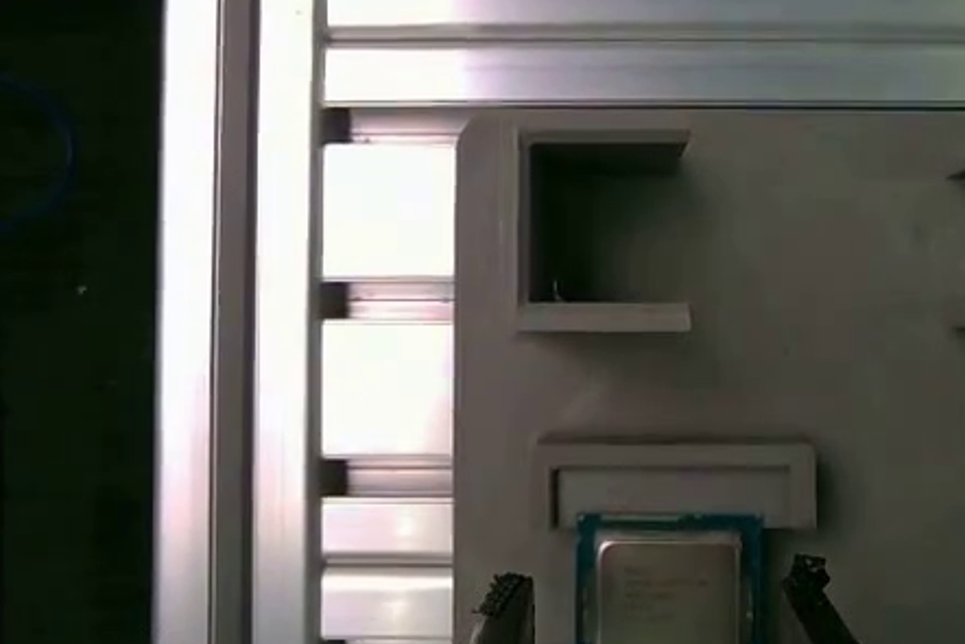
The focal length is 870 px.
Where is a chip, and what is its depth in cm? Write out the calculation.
Location: (666, 583)
Edge pixels: (579, 605), (752, 605)
Size in pixels = 752 - 579 = 173 px
Actual size ≈ 3.5 cm
Distance from the camera = focal length * actual size / size in pixels = 870 * 3.5 / 173 = 17.6 cm
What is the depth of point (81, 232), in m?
1.063
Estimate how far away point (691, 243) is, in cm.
19.0
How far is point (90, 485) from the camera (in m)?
1.046
